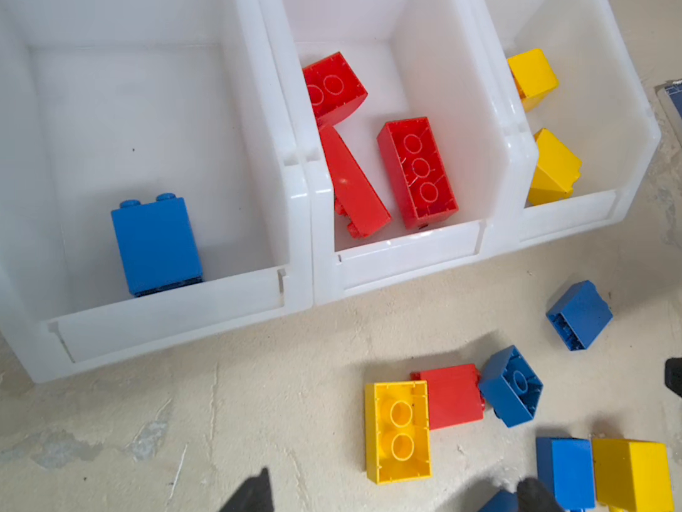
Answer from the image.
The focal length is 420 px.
Coming at the yellow brick at (631, 464) from the side opposite the gripper: is that from the right or left in the image?
right
Reading this image like a line of Arabic text, which would you reach first, the yellow brick at (631, 464) or the red lego at (414, 166)?
the yellow brick
Scanning the image column by column from right to left, which do you reach first, the red lego at (414, 166) or the blue lego at (159, 252)?
the red lego
After applying np.flipud to the image, which would appear lower, the yellow brick at (631, 464) or the red lego at (414, 166)?
the red lego
